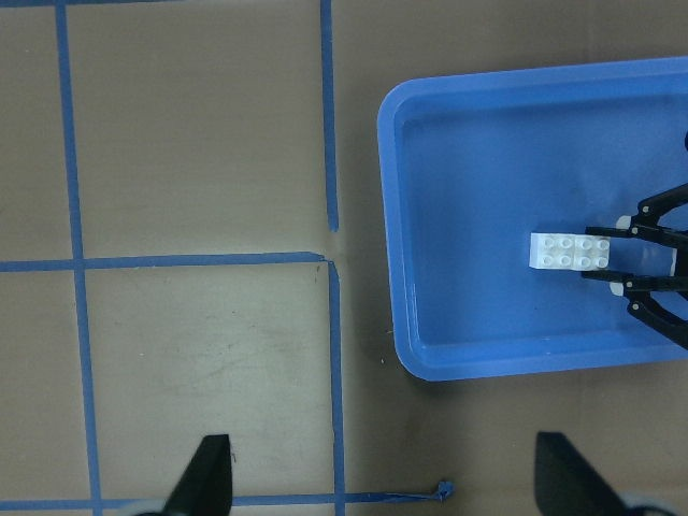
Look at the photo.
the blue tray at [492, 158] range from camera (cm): 46.2
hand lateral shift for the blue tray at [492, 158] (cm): right: 12.3
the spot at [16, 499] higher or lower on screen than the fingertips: lower
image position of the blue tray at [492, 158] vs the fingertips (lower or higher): higher
